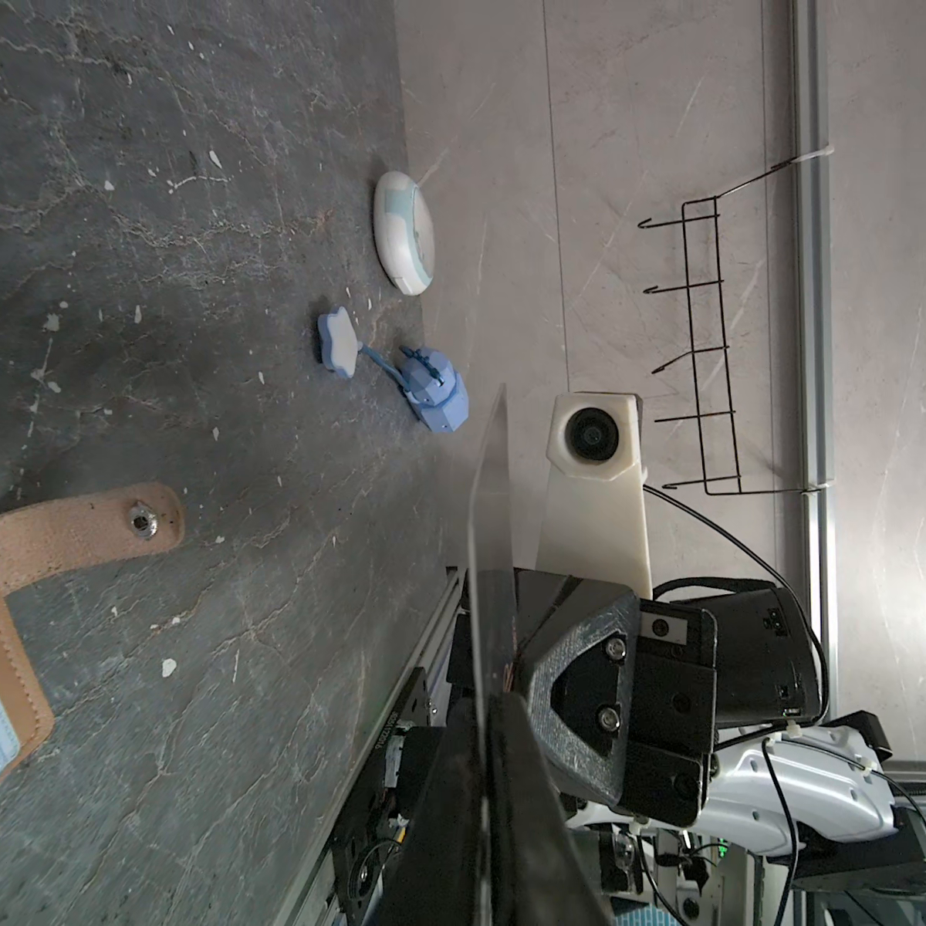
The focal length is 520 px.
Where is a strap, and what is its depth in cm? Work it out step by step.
Location: (60, 535)
Edge pixels: (72, 497), (90, 565)
Span in pixels = √((90 − 72)² + (565 − 497)²) = 70 px
Actual span ≈ 2.1 cm
Distance = focal length × actual span / span in pixels = 520 × 2.1 / 70 = 15.6 cm
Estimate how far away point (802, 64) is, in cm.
58.5
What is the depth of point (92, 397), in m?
0.187
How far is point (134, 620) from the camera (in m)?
0.198
